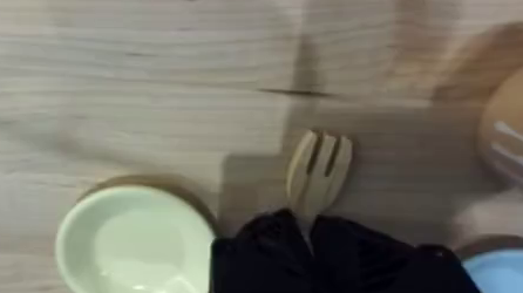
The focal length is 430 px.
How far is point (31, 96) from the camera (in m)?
0.183
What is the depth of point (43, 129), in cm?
19.0
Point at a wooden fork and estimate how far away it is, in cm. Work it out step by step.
Location: (317, 176)
Endpoints: (289, 164), (342, 187)
Size in the image = √((342 − 289)² + (187 − 164)²) = 58 px
Real size ≈ 2.7 cm
Distance = focal length × real size / size in the image = 430 × 2.7 / 58 = 20.0 cm
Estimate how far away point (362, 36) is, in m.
0.170
